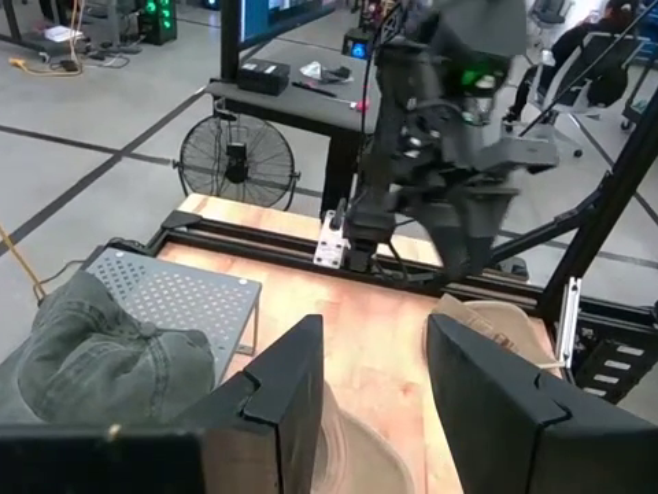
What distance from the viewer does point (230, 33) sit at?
1.05 m

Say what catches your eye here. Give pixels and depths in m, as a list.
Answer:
- grey-green hat (111, 360): 0.375 m

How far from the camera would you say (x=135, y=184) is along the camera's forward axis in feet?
7.92

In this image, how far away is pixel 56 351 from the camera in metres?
0.37

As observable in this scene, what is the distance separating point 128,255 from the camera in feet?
1.97

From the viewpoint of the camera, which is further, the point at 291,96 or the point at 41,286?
the point at 41,286

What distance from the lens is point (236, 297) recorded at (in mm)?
565

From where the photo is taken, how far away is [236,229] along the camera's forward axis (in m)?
0.89

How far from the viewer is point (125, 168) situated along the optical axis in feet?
8.28

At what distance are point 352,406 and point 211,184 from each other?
174.3cm

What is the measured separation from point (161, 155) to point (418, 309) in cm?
232.9

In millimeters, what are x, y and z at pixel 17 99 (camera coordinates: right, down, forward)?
(-2104, -994, 2989)

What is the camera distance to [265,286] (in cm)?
79.7

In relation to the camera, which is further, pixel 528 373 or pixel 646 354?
pixel 646 354

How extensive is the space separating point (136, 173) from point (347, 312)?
212.5cm

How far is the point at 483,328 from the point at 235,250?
47.1 cm

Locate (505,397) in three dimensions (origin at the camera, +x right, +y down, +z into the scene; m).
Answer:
(0.027, 0.023, 0.067)

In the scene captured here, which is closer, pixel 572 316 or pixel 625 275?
pixel 572 316
